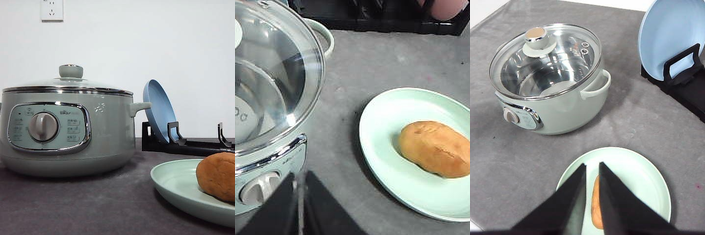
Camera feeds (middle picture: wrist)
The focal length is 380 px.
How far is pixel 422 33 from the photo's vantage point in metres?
0.72

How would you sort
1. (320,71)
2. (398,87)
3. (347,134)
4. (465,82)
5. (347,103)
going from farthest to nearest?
(465,82) > (398,87) > (347,103) > (347,134) > (320,71)

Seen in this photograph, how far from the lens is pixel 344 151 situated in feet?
1.65

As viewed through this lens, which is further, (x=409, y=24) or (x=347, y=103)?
(x=409, y=24)

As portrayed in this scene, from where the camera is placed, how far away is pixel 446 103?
1.912 feet

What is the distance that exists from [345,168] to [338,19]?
28.4 centimetres

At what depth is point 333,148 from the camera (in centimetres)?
50.0

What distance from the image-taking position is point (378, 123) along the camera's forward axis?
1.768ft

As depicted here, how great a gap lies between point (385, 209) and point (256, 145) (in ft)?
0.69

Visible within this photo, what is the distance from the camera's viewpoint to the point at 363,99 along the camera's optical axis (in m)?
0.57

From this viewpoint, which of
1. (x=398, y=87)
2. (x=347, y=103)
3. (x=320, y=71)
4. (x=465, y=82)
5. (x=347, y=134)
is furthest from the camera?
(x=465, y=82)

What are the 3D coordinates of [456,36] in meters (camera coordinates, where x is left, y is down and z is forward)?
(-0.196, -0.156, 0.741)

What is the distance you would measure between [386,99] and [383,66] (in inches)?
3.73

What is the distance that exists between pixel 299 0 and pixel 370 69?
18.4 cm

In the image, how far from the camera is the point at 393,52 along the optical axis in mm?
660

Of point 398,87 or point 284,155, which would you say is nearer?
point 284,155

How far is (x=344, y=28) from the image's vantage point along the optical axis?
0.66 m

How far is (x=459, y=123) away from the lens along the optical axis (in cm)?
57.6

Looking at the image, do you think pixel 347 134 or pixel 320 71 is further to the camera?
pixel 347 134

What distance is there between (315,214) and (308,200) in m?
0.01

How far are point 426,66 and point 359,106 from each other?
0.546 feet

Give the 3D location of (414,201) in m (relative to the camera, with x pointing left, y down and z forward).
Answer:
(-0.074, 0.101, 0.480)

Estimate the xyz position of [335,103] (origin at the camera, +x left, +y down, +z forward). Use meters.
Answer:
(0.024, -0.021, 0.551)
